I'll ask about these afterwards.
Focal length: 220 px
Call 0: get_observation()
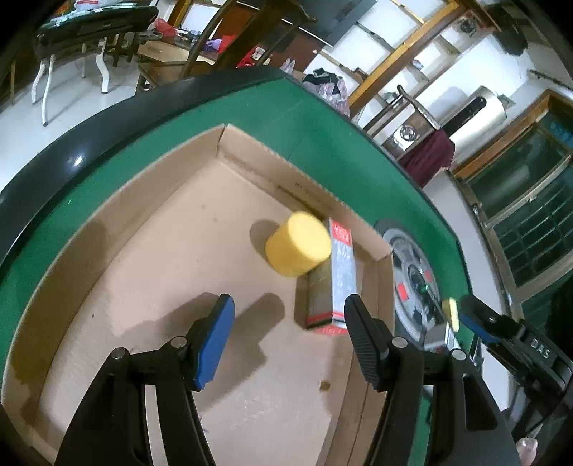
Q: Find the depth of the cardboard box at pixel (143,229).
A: I'd say 11.7cm.
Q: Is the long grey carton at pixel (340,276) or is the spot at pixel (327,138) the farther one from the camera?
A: That's the spot at pixel (327,138).
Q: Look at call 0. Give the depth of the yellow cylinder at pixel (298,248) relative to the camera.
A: Somewhere near 13.8cm.
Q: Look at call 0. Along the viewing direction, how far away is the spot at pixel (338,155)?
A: About 33.5cm.
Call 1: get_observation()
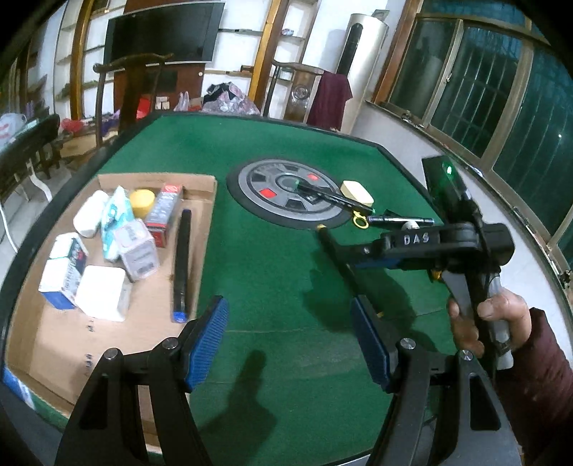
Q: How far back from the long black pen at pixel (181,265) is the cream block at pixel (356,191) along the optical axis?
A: It's 18.0cm farther away.
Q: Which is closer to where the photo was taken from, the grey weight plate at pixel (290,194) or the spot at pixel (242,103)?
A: It looks like the grey weight plate at pixel (290,194) is nearer.
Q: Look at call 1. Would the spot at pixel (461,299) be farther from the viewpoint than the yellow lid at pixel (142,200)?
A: no
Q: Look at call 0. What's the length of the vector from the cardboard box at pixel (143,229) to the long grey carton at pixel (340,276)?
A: Approximately 13.7cm.
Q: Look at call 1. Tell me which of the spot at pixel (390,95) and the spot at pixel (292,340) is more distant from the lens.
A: My answer is the spot at pixel (390,95).
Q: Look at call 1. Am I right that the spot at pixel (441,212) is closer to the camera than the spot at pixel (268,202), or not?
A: yes
